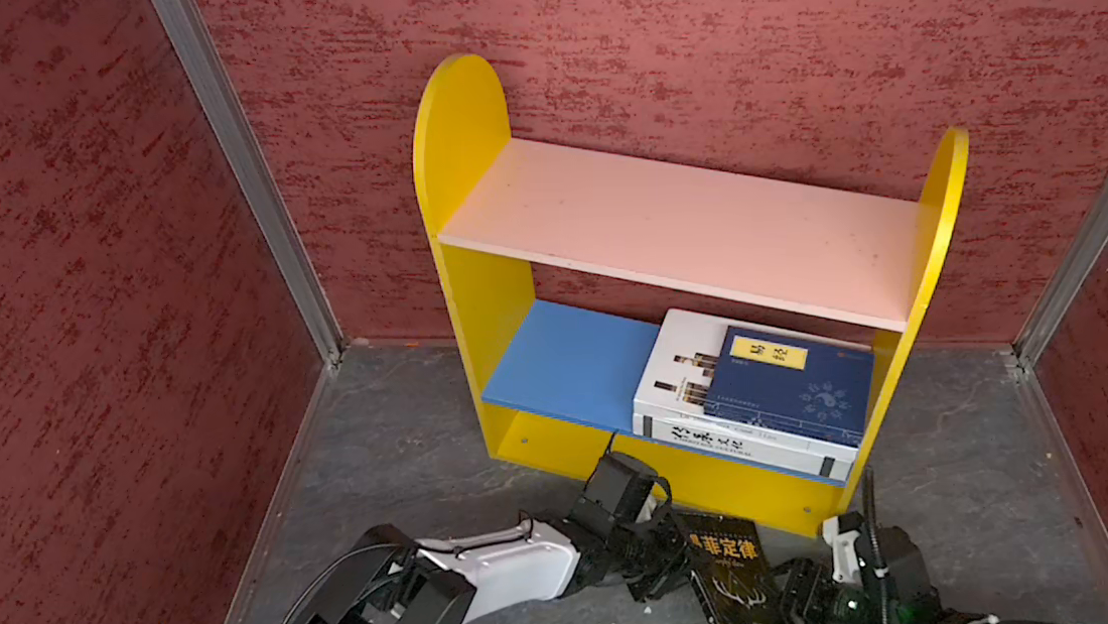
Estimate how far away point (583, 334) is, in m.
1.08
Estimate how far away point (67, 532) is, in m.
0.70
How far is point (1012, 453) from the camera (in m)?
1.11
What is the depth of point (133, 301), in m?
0.80
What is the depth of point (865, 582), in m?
0.76
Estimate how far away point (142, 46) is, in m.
0.82
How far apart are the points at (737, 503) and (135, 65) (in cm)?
89.2
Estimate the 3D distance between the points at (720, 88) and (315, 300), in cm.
72.4
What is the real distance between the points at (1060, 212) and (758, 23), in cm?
55.8
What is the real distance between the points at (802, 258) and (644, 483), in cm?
28.8
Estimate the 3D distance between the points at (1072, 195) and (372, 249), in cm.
105.7
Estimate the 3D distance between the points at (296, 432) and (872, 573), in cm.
92.3
